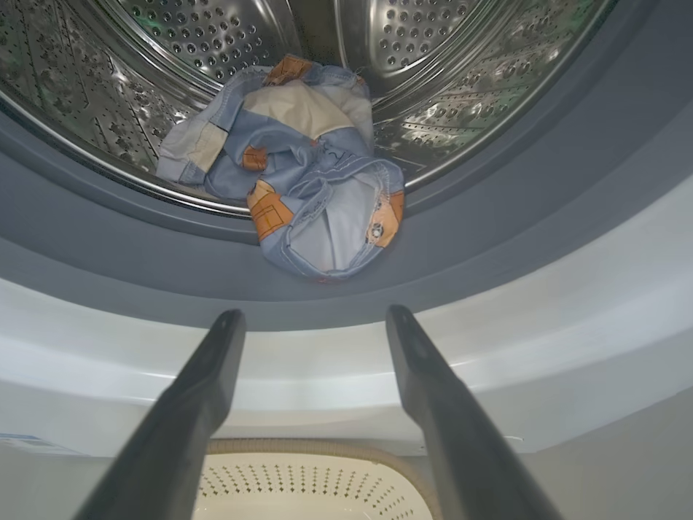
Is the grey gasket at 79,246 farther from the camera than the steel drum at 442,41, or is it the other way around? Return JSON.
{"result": "steel drum"}
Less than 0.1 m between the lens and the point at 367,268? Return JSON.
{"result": false}
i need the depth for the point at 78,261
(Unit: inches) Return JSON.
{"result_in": 6.1}
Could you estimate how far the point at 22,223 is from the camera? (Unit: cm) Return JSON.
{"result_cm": 14.5}
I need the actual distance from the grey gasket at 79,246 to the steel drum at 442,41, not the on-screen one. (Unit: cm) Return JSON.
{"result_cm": 41.1}
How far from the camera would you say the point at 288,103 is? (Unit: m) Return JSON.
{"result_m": 0.263}
